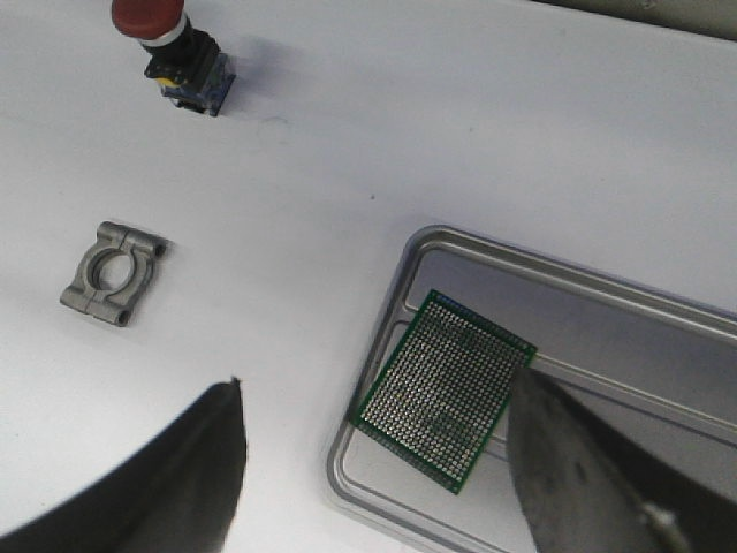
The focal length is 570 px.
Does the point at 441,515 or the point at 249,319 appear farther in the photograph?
the point at 249,319

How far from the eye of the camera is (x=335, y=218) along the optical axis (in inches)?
12.65

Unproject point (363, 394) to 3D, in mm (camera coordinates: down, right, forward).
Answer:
(66, -1, 285)

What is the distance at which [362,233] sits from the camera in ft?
1.04

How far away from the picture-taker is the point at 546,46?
1.115 feet

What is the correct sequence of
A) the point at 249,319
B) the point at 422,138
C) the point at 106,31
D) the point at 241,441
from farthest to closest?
the point at 106,31 > the point at 422,138 > the point at 249,319 > the point at 241,441

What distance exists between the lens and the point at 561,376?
27.6cm

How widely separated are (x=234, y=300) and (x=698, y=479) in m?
0.24

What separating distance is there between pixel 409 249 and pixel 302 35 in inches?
6.51

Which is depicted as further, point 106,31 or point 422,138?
point 106,31

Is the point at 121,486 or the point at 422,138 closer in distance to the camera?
the point at 121,486

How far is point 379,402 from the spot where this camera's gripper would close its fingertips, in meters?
0.17

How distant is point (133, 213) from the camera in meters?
0.34

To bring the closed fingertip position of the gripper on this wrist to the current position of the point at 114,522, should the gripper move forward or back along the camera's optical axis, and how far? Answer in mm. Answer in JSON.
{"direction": "back", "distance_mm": 48}

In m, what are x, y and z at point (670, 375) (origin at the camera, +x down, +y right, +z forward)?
(0.053, 0.144, 0.270)

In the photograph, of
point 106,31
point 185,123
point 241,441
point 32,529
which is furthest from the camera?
point 106,31

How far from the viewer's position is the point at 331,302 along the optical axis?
1.003 feet

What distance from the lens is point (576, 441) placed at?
8.5cm

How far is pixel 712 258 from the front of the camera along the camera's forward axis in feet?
0.94

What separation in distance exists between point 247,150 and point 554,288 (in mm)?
194

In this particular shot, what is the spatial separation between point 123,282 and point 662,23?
13.53 inches

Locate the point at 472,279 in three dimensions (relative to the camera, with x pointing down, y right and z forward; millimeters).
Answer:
(8, 56, 297)

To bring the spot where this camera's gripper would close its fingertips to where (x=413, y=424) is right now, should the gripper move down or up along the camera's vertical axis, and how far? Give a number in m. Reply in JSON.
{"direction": "down", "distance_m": 0.047}

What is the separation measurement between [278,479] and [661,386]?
0.619 ft

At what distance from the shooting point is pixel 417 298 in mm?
298

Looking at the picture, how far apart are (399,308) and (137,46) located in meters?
0.25

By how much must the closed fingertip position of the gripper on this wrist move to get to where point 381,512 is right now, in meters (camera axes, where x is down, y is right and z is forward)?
(0.084, 0.005, 0.150)
